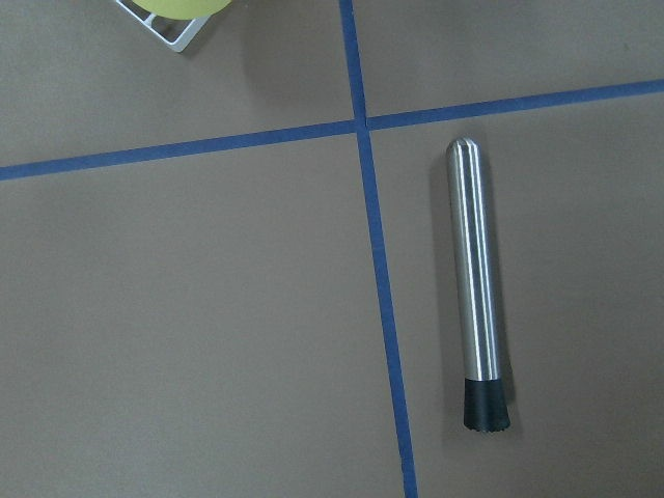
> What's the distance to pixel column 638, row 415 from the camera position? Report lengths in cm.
Estimated at 36.5 centimetres.
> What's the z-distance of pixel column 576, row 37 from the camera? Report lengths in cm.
Estimated at 36.1 centimetres.
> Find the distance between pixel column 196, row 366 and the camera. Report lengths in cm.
Approximately 36.6 centimetres.
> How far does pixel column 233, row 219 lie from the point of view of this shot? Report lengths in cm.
About 36.4 centimetres from the camera.
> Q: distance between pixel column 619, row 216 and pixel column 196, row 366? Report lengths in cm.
Roughly 33.9 centimetres.
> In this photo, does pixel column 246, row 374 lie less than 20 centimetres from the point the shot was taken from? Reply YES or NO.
NO.
